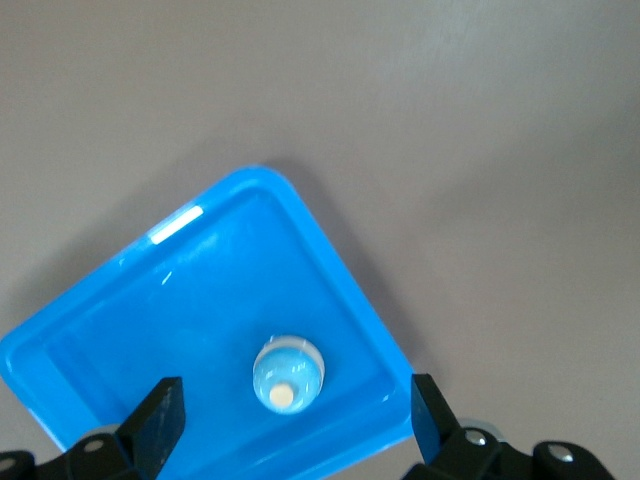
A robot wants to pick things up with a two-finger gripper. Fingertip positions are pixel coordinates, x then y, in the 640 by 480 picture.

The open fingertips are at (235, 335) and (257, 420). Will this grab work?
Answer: No

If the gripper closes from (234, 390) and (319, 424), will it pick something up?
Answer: No

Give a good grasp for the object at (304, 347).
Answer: [[245, 355], [333, 386]]

